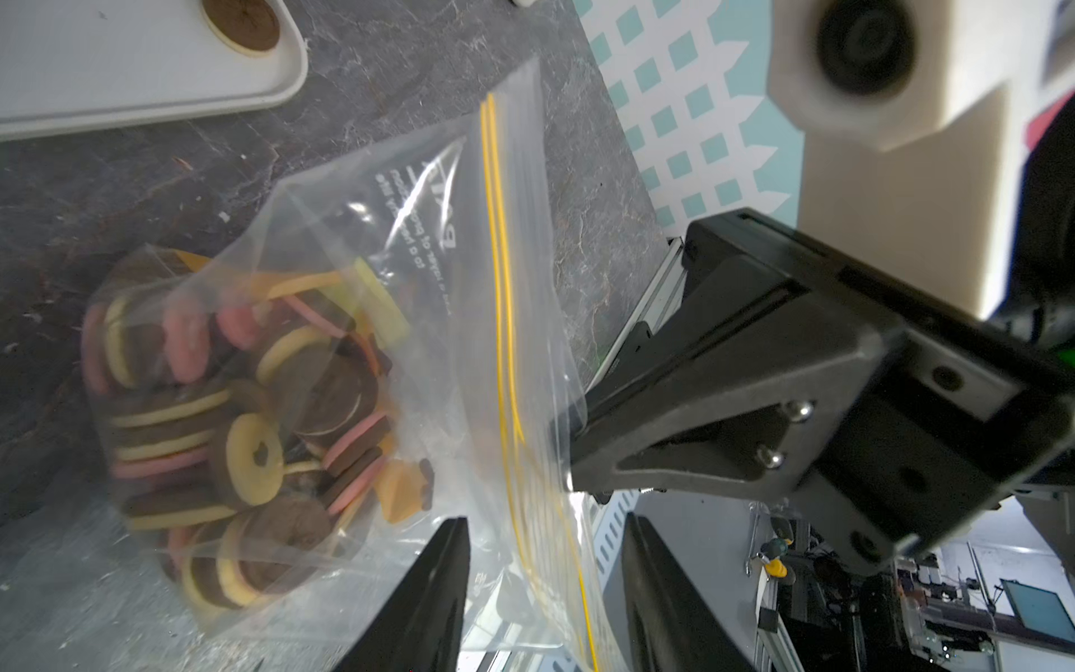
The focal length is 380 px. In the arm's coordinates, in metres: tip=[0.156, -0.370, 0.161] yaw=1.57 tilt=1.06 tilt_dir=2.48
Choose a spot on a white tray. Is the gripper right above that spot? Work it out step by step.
White tray: at (102, 64)
Going straight down, the gripper lands at: (328, 491)
Gap right in the image ≈ -0.112 m
Gap up in the image ≈ 0.162 m
Image right, in the arm's axes = (cos(yaw), sin(yaw)) = (cos(1.57), sin(1.57)) = (0.001, 1.000)
Image up, in the arm's axes = (-sin(yaw), cos(yaw)) = (-1.000, 0.001)
Move = gap right × image right + gap up × image up = -0.112 × (0.001, 1.000) + 0.162 × (-1.000, 0.001) = (-0.162, -0.112) m
Goal = tip + move = (0.156, -0.370) + (-0.162, -0.112) = (-0.006, -0.482) m
Length of the move = √((-0.162)² + (-0.112)²) = 0.197 m
Lined up (within 0.02 m)? 0.197 ≥ 0.02, so no
